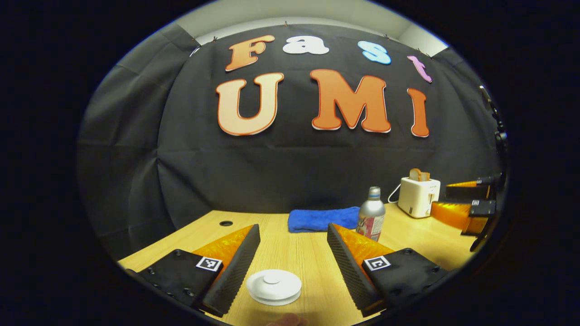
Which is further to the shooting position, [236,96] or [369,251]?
[236,96]

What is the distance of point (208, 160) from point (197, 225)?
33.3 cm

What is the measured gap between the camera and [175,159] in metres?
0.56

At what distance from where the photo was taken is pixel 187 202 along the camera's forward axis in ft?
1.95

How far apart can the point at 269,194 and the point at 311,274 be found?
44.3 centimetres

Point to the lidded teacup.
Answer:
(273, 286)

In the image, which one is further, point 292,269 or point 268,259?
point 268,259

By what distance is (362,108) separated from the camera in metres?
0.52

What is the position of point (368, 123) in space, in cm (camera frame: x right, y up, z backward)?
(33.6, 20.9, -53.4)

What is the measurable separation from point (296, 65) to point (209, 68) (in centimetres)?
49.5

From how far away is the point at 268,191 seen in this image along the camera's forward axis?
632 mm

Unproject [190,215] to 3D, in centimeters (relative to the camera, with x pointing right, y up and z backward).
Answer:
(-53.6, -30.1, -59.8)

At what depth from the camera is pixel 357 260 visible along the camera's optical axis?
7.2 centimetres

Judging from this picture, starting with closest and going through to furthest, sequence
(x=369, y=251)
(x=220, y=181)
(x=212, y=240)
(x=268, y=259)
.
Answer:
(x=369, y=251) → (x=268, y=259) → (x=212, y=240) → (x=220, y=181)

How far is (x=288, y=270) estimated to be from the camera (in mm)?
252

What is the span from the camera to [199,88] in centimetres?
54.8

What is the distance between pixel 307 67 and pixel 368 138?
46.4cm

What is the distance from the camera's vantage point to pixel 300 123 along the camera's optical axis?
577mm
